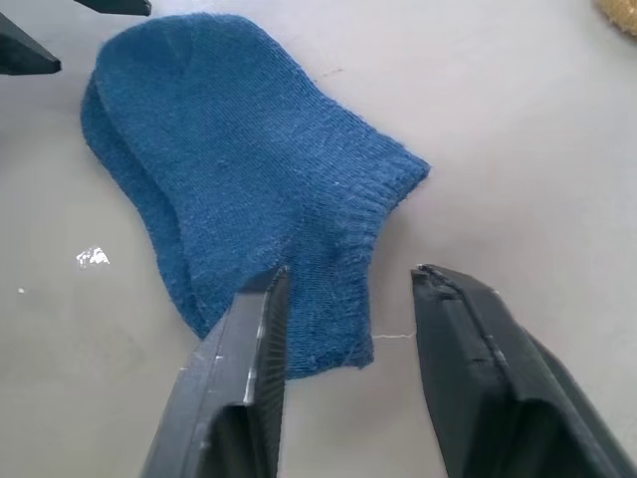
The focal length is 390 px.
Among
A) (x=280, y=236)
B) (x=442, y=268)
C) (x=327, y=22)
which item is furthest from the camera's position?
(x=327, y=22)

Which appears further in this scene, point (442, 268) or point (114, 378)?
point (114, 378)

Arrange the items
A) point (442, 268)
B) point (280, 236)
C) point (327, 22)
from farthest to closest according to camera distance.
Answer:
point (327, 22) > point (280, 236) > point (442, 268)

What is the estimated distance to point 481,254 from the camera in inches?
5.38

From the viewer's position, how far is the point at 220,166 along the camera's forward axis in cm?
14.2

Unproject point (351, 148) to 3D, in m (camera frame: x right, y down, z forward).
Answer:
(0.013, -0.031, 0.133)

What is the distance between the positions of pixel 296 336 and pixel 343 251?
0.027 metres

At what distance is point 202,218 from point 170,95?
6.1 centimetres

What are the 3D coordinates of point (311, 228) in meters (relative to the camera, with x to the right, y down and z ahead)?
(0.000, -0.003, 0.120)

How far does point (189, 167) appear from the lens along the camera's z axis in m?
0.144

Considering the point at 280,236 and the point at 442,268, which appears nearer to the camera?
the point at 442,268

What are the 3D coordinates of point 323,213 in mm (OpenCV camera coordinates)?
(4, -8, 119)

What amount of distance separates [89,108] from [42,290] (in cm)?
8.1

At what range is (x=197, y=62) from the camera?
160 mm

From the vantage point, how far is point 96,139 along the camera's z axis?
0.168 m

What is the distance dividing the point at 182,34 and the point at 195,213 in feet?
0.262

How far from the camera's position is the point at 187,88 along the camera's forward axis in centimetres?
15.9

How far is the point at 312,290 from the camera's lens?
11.4cm

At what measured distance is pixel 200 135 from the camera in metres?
0.150

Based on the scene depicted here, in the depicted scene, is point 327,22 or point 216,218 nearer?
point 216,218

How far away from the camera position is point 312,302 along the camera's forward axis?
113 mm

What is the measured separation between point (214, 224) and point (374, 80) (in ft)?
0.347

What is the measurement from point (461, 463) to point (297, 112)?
12.1cm
